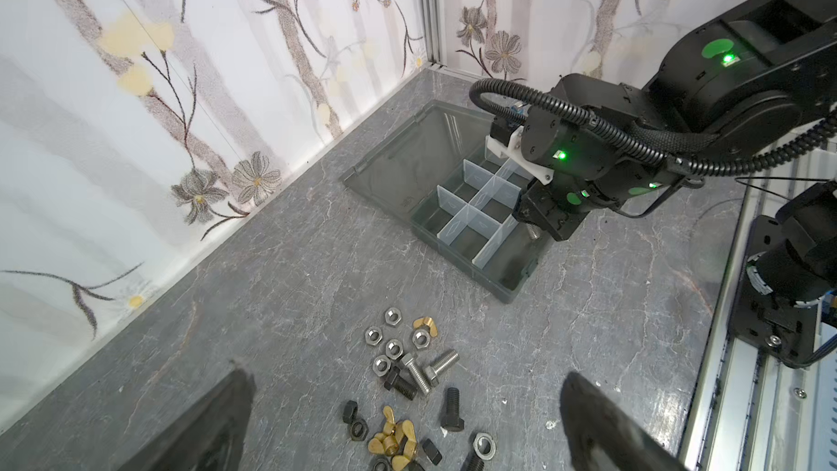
**The black screw at (476, 466) right of the gripper? Reply YES or NO.**
YES.

**remaining TCP advance to the silver steel bolt at (409, 362)? Say it as you would aloud.**
Twenty-one centimetres.

**Which horizontal and vertical shift centers the end effector on the matte black bolt at (452, 423)? Say it as you would aloud.**
Right six centimetres, down twenty-eight centimetres.

**What's the distance to the black screw at (476, 466) from the camera position? Say it as you would aloud.**
Thirty-three centimetres.

**Up-down offset from the TCP line to the black screw at (476, 466), per the wrist camera? Say it as you would aloud.**
Down thirty centimetres.

**Along the gripper's pointing direction, would the matte black bolt at (452, 423) lie beyond a 10 centimetres advance? Reply YES or NO.**
YES.

